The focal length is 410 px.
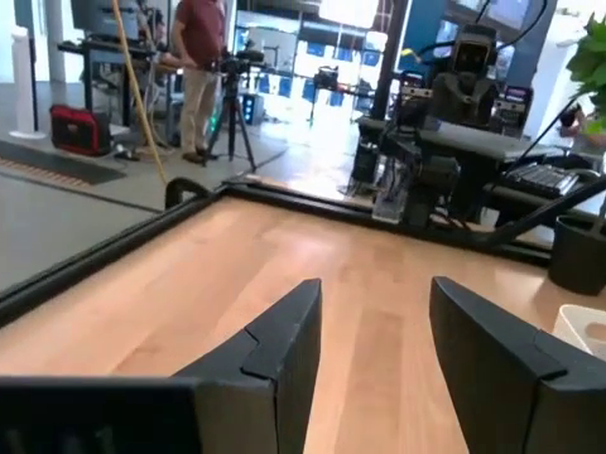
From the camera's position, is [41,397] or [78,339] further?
[78,339]

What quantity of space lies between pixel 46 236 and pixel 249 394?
2.67 m

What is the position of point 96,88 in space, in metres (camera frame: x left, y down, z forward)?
(2.000, -1.347, 4.152)

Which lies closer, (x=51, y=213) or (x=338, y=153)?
(x=51, y=213)

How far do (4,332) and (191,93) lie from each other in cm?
378.0

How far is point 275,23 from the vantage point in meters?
4.61

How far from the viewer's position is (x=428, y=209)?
727mm

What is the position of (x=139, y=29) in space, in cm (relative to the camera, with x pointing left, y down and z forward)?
(153.3, -186.4, 399.0)

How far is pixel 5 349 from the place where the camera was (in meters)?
0.35

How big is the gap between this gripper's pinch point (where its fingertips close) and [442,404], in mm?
296

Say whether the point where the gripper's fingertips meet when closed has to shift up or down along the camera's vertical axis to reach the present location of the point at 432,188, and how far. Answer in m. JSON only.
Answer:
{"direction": "up", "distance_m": 0.089}

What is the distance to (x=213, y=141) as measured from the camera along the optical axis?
13.288 ft

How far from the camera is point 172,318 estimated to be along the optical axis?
0.42 meters

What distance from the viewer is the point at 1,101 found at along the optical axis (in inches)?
202.95

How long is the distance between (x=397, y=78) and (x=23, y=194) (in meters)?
2.70

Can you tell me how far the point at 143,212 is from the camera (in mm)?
2832

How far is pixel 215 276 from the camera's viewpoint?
505 mm

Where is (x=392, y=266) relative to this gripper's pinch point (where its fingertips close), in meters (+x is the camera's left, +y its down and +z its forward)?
(-0.114, 0.039, 0.495)

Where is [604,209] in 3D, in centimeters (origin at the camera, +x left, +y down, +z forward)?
(-46.7, -2.7, 59.2)

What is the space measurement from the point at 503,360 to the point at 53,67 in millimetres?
5531

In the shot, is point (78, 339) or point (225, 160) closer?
point (78, 339)

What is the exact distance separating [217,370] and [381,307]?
1.479 feet

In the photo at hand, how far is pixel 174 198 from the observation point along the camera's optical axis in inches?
28.74

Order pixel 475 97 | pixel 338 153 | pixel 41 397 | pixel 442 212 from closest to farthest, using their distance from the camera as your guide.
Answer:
pixel 41 397 < pixel 475 97 < pixel 442 212 < pixel 338 153

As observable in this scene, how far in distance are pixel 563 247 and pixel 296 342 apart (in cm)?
67.9

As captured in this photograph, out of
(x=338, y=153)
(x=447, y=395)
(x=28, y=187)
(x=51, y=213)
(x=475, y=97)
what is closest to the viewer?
(x=447, y=395)

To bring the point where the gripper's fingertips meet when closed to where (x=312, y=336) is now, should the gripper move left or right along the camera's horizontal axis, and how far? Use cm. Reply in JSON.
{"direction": "left", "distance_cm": 1.7}
